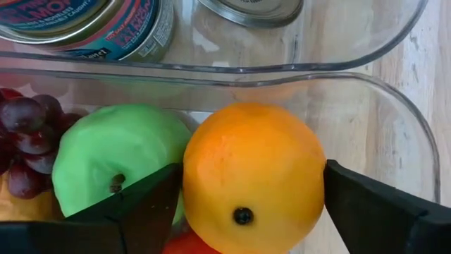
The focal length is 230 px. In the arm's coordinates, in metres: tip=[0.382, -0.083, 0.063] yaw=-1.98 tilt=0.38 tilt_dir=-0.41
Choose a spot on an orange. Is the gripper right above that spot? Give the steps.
Orange: at (254, 176)
Going straight down, the gripper lands at: (248, 169)
Error right in the picture: about 0.000 m
Error up in the picture: about 0.001 m
Picture right, in the arm's axes = (cos(yaw), sin(yaw)) = (cos(-1.98), sin(-1.98)) = (-0.398, -0.917)
Picture up, in the arm's axes = (-sin(yaw), cos(yaw)) = (0.917, -0.398)
Move = error right * picture right + error up * picture up = 0.000 * (-0.398, -0.917) + 0.001 * (0.917, -0.398) = (0.001, 0.000) m
New position = tip + move = (0.382, -0.083) + (0.001, 0.000) = (0.383, -0.083) m
Distance to move = sqrt(0.001^2 + 0.000^2) = 0.001 m
Lined up (within 0.02 m)? 0.001 < 0.02, so yes
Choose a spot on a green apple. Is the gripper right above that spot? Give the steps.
Green apple: at (115, 159)
Going straight down, the gripper lands at: (248, 169)
Error right in the picture: about -0.061 m
Error up in the picture: about 0.005 m
Picture right, in the arm's axes = (cos(yaw), sin(yaw)) = (cos(-1.98), sin(-1.98)) = (-0.398, -0.917)
Picture up, in the arm's axes = (-sin(yaw), cos(yaw)) = (0.917, -0.398)
Move = error right * picture right + error up * picture up = -0.061 * (-0.398, -0.917) + 0.005 * (0.917, -0.398) = (0.029, 0.054) m
New position = tip + move = (0.382, -0.083) + (0.029, 0.054) = (0.411, -0.029) m
Distance to move = sqrt(0.029^2 + 0.054^2) = 0.061 m
Lined up (within 0.02 m)? 0.061 >= 0.02, so no
